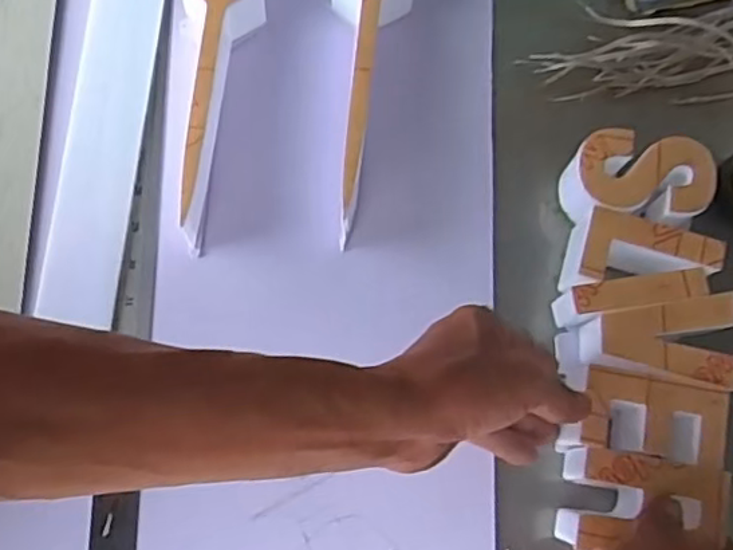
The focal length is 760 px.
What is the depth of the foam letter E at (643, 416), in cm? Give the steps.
Opposite edges: (561, 429), (726, 450)
Real size ≈ 10.0 cm
Size in the image = √((726 - 561)² + (450 - 429)²) = 166 px
Distance = focal length · real size / size in the image = 760 · 10.0 / 166 = 45.8 cm
